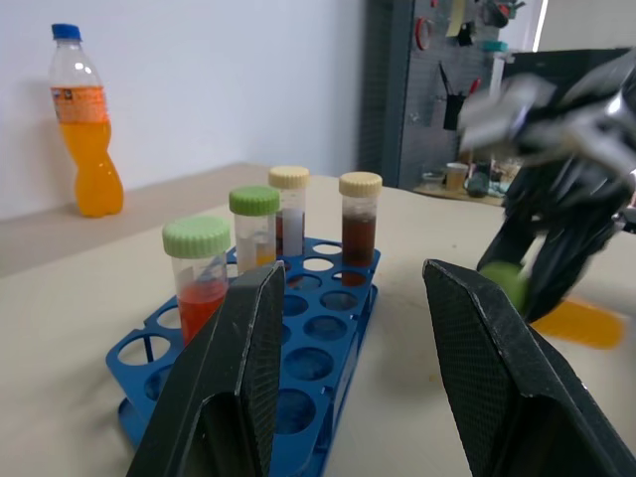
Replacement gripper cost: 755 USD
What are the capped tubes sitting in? A blue rack with round holes
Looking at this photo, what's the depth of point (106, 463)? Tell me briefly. The camera depth at point (106, 463) is 0.202 m.
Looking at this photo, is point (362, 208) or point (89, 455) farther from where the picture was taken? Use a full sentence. Given point (362, 208) and point (89, 455), the farther one from the lens is point (362, 208).
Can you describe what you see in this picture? Between two black gripper fingers, a blue rack holds four capped tubes on a pale table, with a bottle of orange drink behind it and another blurry robotic gripper or hand on the right.
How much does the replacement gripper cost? 755 USD
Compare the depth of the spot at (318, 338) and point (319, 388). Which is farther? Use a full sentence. Measured from the camera, the farther of the spot at (318, 338) and point (319, 388) is the spot at (318, 338).
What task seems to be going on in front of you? Sorting capped tubes into a rack
